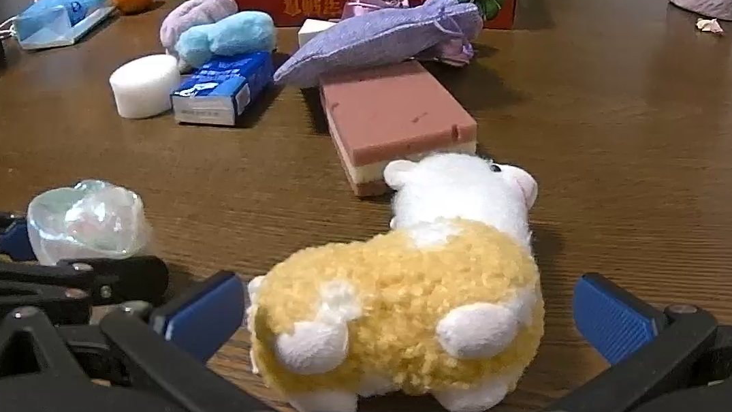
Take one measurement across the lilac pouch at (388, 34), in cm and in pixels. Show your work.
Actual size ≈ 13.1 cm
Edges: (280, 67), (476, 9)
Apparent size = √((476 − 280)² + (67 − 9)²) = 204 px
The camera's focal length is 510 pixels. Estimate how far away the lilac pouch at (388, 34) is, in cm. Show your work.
Distance = focal length × actual size ÷ apparent size = 510 × 13.1 ÷ 204 = 32.8 cm
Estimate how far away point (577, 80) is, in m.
0.396
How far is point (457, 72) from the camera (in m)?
0.407
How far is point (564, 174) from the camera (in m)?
0.287
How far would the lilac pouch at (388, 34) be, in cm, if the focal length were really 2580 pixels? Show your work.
Distance = focal length × actual size ÷ apparent size = 2580 × 13.1 ÷ 204 = 165.7 cm
